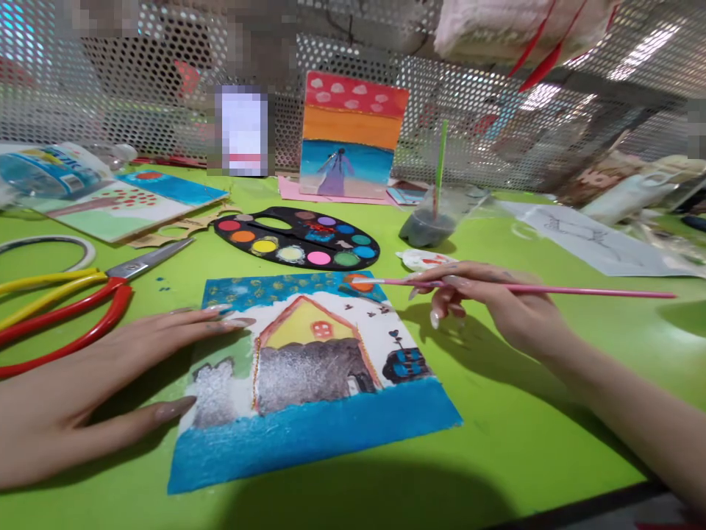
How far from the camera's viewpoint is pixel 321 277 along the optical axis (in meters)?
0.25

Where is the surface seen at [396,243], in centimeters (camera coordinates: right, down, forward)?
(6.0, -4.2, 34.9)

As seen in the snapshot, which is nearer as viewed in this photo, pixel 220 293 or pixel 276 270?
pixel 220 293

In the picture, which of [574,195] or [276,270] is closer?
[276,270]

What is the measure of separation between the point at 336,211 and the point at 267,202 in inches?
4.53

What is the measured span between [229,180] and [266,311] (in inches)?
14.11

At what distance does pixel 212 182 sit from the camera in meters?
0.37

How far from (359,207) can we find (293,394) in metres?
0.37

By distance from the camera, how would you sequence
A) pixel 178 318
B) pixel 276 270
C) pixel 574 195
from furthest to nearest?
pixel 574 195 > pixel 276 270 > pixel 178 318

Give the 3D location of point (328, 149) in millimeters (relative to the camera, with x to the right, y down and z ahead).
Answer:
(-42, -264, 393)

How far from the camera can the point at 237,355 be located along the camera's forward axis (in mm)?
163

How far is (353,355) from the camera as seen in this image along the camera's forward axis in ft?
0.63

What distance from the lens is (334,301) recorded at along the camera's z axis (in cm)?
23.1

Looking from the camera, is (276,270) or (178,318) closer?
(178,318)

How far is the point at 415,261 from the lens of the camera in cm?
30.5

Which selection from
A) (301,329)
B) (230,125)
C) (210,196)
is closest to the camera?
(301,329)

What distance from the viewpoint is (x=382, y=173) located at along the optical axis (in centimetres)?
44.4

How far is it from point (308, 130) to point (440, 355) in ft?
1.47

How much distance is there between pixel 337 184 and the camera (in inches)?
16.72

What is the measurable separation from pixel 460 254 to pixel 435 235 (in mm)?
64

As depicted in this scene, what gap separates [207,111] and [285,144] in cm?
14.4

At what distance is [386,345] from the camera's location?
207 millimetres

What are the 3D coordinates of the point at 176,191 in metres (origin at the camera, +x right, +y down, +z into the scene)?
(-0.258, -0.143, 0.303)
